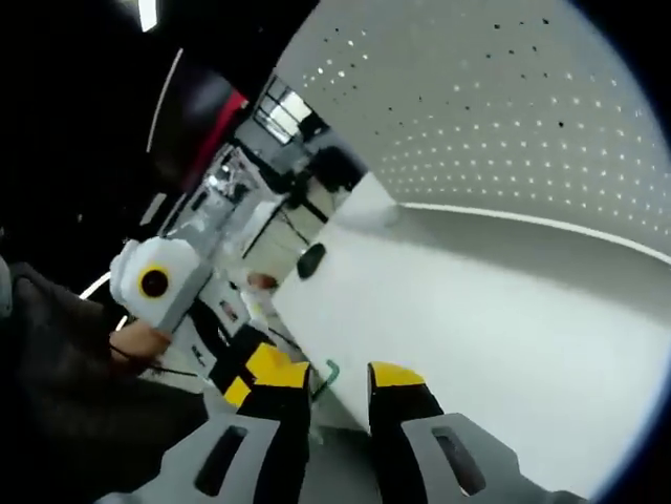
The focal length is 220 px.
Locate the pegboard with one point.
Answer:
(503, 105)

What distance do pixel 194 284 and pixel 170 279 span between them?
0.93 inches

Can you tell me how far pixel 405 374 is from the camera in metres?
0.090

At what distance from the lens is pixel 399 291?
33.4 cm

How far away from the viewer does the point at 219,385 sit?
0.118 meters

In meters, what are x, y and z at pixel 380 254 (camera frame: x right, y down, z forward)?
(0.076, -0.010, 0.415)

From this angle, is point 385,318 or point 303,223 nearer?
point 385,318

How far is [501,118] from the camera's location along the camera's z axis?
0.146m

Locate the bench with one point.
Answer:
(493, 336)

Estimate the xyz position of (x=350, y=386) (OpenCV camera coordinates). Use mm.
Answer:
(16, 185, 286)

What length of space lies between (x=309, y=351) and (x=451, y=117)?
426mm

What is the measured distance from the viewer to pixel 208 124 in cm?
52.2

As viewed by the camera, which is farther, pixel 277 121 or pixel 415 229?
pixel 277 121

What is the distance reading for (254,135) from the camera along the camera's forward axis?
4.702 metres

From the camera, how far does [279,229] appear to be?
111.58 inches

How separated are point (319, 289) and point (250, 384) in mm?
369

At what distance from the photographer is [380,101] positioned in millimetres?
234

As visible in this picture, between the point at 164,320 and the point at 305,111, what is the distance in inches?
209.01

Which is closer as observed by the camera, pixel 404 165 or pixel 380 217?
pixel 404 165

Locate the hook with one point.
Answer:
(333, 373)
